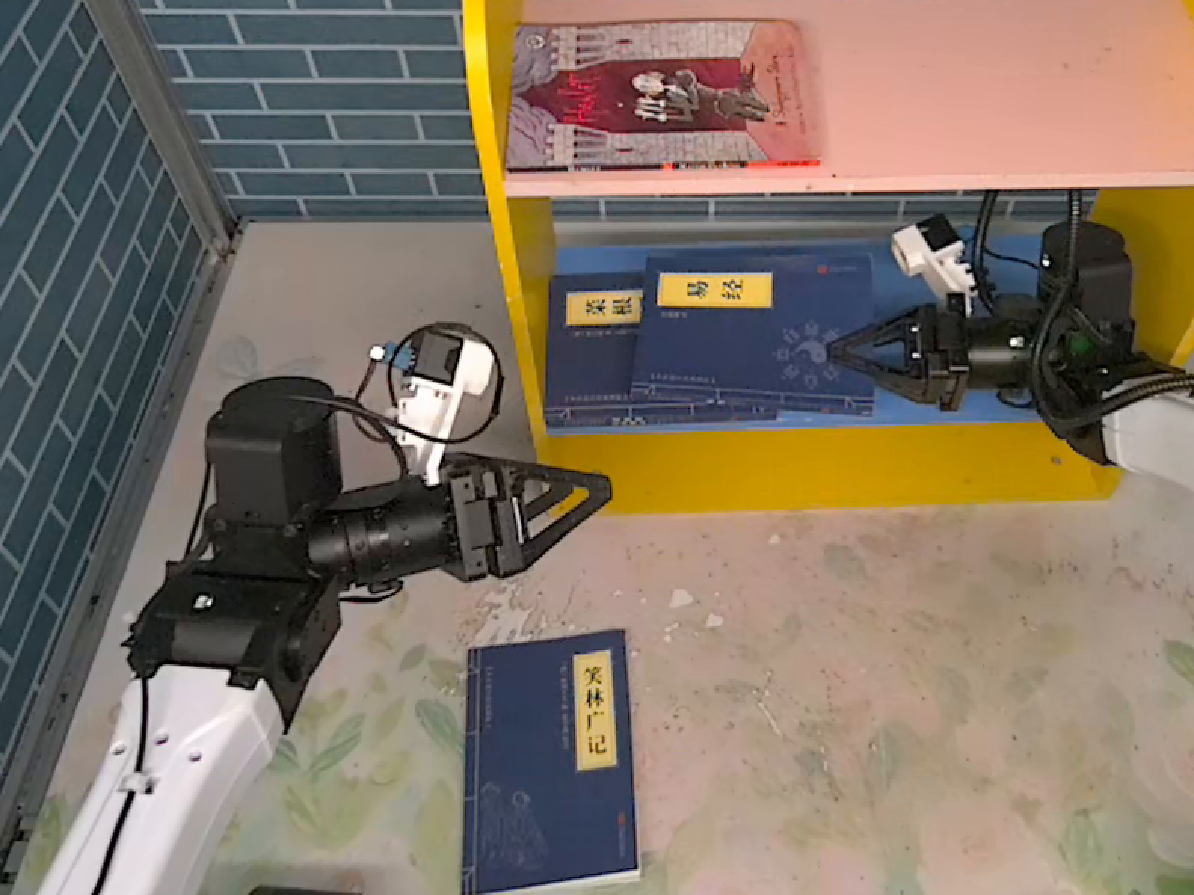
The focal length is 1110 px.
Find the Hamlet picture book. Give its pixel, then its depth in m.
(621, 95), 0.738 m
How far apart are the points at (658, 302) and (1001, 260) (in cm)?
28.4
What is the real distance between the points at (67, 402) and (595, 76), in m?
0.605
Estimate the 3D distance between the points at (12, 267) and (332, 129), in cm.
36.7
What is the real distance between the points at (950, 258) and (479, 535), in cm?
44.7
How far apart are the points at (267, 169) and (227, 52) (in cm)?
16.1
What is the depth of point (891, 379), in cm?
84.6
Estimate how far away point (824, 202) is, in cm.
129.9
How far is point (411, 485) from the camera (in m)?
0.656
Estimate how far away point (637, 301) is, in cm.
92.1
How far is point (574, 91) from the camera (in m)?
0.741
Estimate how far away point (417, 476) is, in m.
0.655
